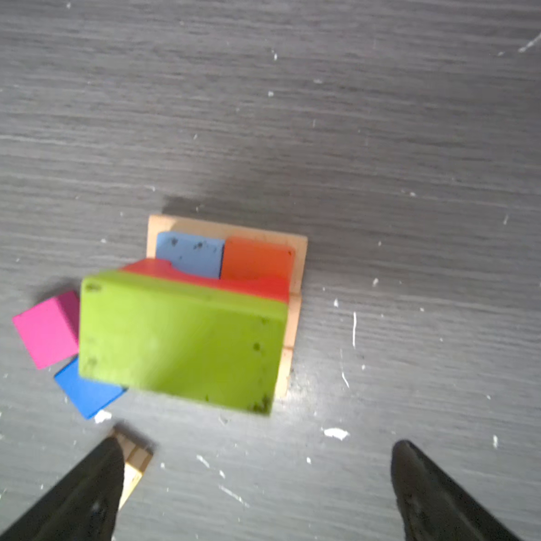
how should the end effector move to reach the lime green block at pixel (178, 339), relative to itself
(Unit: centimetres)
Answer: 2.2 centimetres left; 3.3 centimetres up; 0.9 centimetres forward
